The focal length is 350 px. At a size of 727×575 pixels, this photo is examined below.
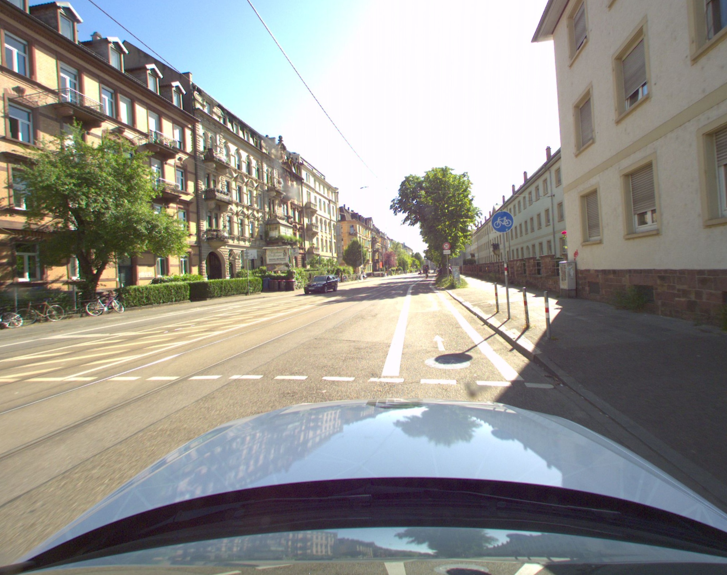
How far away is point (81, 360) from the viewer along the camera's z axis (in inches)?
313

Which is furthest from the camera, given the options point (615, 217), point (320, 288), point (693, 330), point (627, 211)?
point (320, 288)

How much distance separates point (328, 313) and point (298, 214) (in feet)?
143

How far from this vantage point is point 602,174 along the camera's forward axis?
9349 millimetres

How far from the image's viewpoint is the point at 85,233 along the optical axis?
18588 millimetres

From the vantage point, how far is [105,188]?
17.4 metres

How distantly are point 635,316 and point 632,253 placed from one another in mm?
1725

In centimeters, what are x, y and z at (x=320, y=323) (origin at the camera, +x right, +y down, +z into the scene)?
(-130, 108, 1107)

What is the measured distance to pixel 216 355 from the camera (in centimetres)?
738

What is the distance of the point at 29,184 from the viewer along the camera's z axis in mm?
18294

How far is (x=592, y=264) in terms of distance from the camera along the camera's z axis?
10483mm

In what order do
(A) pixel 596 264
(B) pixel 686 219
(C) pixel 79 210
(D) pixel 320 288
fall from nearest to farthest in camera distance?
1. (B) pixel 686 219
2. (A) pixel 596 264
3. (C) pixel 79 210
4. (D) pixel 320 288

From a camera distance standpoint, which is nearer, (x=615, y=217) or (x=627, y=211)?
(x=627, y=211)

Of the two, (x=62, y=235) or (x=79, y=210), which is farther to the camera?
(x=62, y=235)

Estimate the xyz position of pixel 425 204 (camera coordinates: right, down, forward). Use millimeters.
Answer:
(6532, -8399, 34758)

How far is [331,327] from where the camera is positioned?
10.2 metres

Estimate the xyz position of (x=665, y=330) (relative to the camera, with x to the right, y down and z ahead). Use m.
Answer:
(5.57, 0.78, 5.99)

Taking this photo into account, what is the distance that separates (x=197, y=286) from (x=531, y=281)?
2161 cm

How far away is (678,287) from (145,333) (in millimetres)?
14150

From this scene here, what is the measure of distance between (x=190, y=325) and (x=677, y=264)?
555 inches

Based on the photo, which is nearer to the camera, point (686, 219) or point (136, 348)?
point (686, 219)

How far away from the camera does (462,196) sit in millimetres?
29958

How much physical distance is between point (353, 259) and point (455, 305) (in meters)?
64.7
